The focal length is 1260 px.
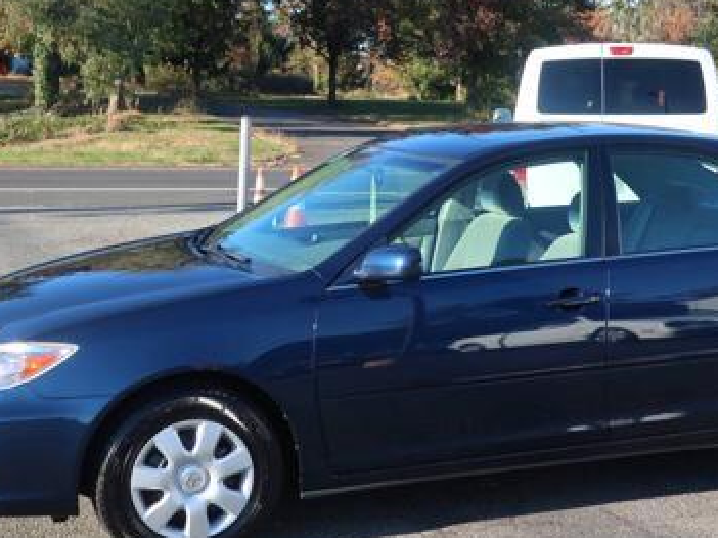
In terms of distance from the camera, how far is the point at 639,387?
16.4 feet

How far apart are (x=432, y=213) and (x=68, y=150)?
26.1 m

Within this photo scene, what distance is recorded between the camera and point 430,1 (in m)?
51.1

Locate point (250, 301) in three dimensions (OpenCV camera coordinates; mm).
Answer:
(-389, 117, 4623)

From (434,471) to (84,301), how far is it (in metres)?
1.45

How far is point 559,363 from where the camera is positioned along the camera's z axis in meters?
4.86

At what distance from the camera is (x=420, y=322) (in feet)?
15.4

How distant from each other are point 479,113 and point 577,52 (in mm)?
41974

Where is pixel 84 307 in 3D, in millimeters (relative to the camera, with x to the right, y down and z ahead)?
(-983, 138, 4664)

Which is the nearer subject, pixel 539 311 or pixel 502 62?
pixel 539 311

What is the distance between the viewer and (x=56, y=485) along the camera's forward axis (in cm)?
449

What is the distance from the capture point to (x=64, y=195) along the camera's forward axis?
18754 mm

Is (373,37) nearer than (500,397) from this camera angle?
No

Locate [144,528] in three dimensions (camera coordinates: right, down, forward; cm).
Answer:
(-75, 91, 455)

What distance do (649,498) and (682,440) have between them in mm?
299

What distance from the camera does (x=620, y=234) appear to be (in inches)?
200

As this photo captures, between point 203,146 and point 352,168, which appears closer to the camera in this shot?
point 352,168

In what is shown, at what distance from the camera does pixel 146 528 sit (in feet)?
14.9

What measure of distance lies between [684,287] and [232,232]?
2.00m

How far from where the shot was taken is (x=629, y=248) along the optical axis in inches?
200

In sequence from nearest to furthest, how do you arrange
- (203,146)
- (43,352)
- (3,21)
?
(43,352), (203,146), (3,21)

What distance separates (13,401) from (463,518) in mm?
1794

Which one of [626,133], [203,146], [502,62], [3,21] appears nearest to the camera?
[626,133]
